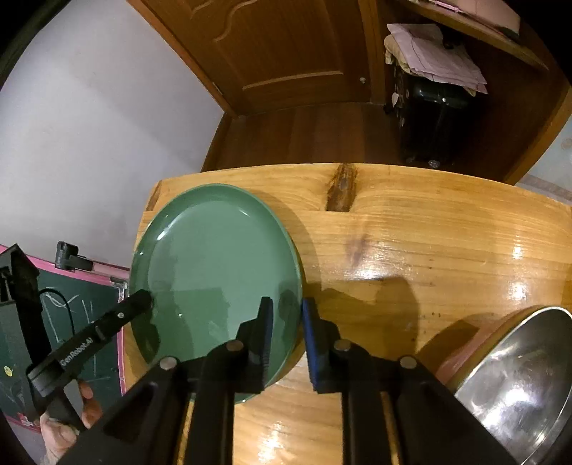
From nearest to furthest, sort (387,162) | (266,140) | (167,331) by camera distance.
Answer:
(167,331)
(387,162)
(266,140)

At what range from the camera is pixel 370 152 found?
853mm

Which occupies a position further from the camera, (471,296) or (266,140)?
(266,140)

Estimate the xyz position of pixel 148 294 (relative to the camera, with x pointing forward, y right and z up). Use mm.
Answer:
(170, -129, -44)

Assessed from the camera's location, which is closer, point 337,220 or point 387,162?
point 337,220

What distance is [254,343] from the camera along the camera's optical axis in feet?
0.26

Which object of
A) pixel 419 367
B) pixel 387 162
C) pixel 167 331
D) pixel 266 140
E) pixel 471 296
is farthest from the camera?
pixel 266 140

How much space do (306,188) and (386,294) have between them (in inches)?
3.75

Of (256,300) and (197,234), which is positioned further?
(197,234)

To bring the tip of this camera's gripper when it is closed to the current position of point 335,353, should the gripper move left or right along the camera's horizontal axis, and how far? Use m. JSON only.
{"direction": "right", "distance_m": 0.017}

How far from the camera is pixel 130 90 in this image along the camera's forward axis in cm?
52.4

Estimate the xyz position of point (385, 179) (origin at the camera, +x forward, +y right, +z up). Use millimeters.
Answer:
(143, 72, 49)

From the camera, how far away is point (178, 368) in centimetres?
6.2

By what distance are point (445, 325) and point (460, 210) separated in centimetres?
8.1

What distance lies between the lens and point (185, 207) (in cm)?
18.2

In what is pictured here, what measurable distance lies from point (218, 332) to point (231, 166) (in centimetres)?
107.8

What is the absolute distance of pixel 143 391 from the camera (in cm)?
4.8

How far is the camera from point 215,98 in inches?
39.76

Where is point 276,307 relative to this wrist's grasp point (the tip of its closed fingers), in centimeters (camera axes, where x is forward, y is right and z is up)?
(0.7, -0.8, -0.2)

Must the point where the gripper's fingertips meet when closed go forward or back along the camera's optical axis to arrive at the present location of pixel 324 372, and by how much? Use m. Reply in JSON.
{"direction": "back", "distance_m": 0.063}

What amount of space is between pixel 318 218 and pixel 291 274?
0.05 metres

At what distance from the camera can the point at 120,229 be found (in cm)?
64.6

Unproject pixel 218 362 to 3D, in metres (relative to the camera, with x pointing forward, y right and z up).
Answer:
(0.065, -0.023, -0.040)

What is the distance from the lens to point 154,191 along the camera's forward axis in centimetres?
22.7

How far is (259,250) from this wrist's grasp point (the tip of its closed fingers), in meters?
0.04

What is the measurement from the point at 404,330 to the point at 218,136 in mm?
1288

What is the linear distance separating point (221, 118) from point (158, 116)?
1.602 feet
